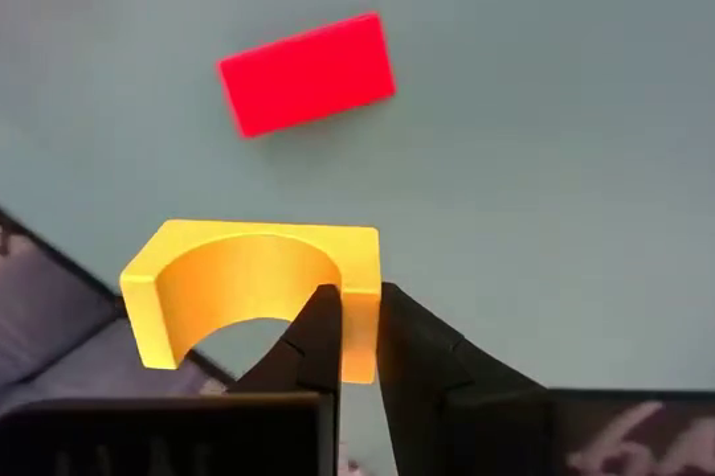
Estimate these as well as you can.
Does the red block at x=314, y=74 measure more than 0.5 inches in width?
(A) Yes
(B) No
Answer:
A
To reach the yellow arch block at x=219, y=273, which vertical direction in the picture must the red block at x=314, y=74 travel?
(A) down
(B) up
Answer:
A
Holding the camera still, in which sideways direction must the yellow arch block at x=219, y=273 be moved to be centred in the image?
(A) right
(B) left
Answer:
A
